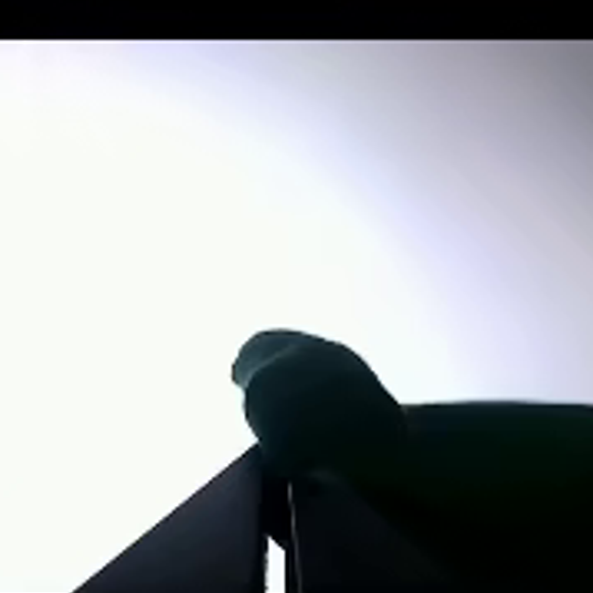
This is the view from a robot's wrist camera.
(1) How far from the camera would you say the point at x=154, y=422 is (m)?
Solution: Approx. 0.393 meters
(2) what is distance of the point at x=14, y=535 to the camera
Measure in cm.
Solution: Approx. 36.9 centimeters
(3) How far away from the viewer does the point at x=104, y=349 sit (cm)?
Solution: Approx. 39.6 centimeters
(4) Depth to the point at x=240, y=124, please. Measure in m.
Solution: Approx. 0.440 meters
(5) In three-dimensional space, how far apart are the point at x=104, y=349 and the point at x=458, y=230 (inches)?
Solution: Approx. 8.2 inches
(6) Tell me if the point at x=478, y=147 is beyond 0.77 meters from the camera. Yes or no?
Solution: No
